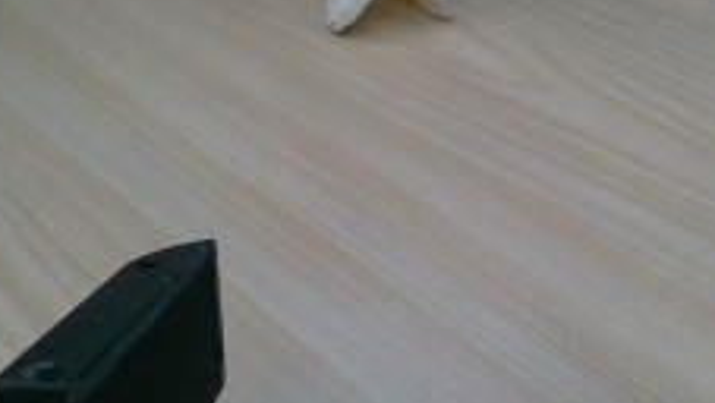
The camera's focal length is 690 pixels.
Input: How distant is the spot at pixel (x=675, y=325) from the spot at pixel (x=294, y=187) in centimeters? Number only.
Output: 11.3
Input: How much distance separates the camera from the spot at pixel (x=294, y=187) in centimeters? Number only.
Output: 20.6
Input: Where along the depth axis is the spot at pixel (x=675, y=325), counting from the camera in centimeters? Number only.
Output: 17.0
